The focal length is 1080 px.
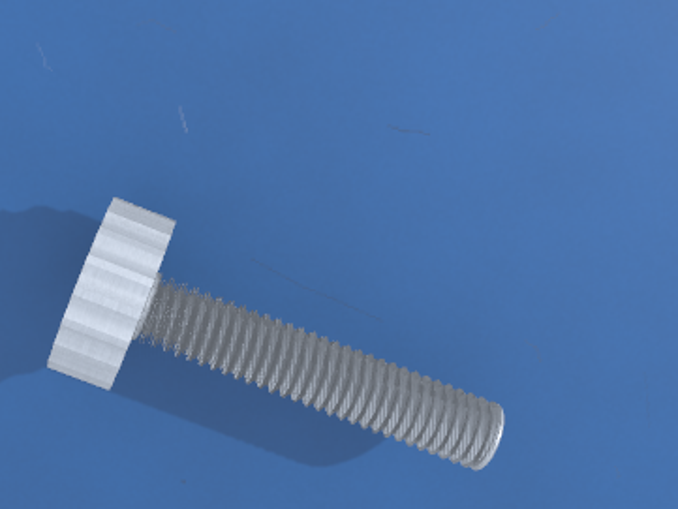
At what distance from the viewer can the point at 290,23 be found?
0.145 meters

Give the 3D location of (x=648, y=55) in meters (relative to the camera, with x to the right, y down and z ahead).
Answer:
(0.042, -0.027, 0.150)

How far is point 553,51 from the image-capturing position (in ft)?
0.488

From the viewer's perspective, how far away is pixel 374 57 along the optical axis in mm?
147

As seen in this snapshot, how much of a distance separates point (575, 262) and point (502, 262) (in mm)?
11

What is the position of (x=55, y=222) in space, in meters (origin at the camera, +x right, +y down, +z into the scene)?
(-0.040, -0.005, 0.149)

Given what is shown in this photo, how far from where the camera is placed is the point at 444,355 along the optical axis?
159 millimetres

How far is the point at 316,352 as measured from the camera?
0.143 metres

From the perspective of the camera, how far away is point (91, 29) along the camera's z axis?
143mm

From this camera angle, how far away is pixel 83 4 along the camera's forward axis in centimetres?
14.2

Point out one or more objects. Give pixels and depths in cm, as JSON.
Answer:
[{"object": "bolt", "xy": [252, 346], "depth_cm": 14.0}]

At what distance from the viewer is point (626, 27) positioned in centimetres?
14.9
